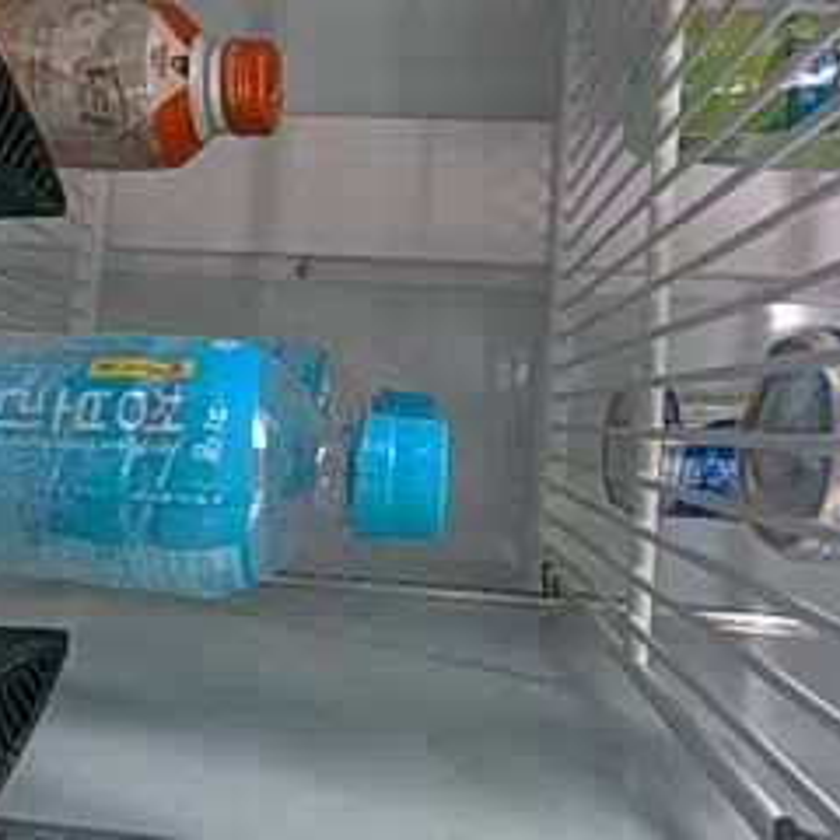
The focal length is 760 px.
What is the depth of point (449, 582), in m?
0.446
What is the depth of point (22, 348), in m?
0.185
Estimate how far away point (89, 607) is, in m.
0.355
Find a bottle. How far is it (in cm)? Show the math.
Pixel: (96, 460)
Edge pixels: (71, 577), (81, 339)
Apparent span = √((81 − 71)² + (577 − 339)²) = 238 px
Physical span ≈ 5.7 cm
Depth = focal length × physical span / apparent span = 760 × 5.7 / 238 = 18.2 cm
